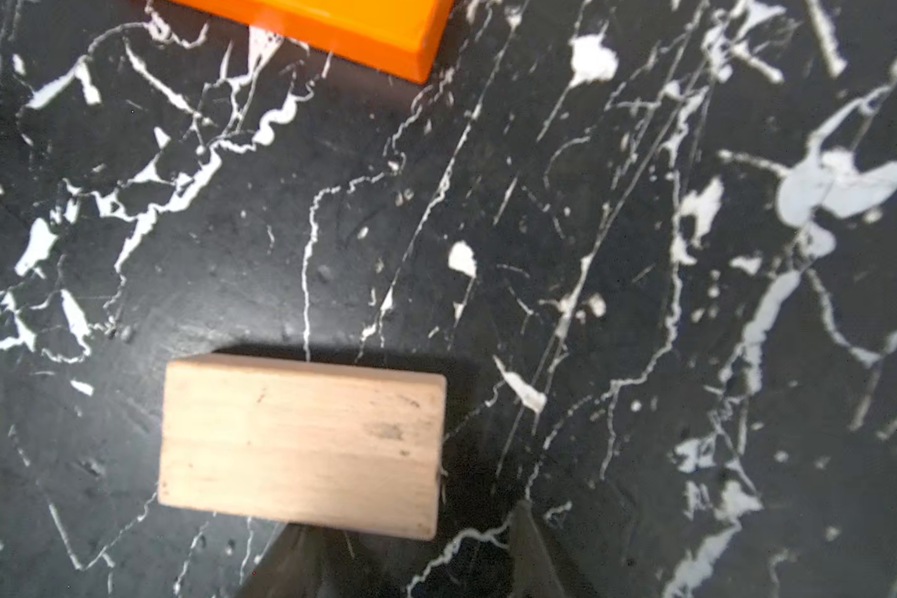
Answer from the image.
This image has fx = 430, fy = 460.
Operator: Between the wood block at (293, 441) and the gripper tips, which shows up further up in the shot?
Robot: The wood block at (293, 441) is further up in the shot.
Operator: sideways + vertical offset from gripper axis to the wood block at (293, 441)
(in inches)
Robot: You'd go 0.9 inches left and 1.1 inches up.
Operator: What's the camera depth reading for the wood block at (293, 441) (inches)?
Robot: I'd say 3.2 inches.
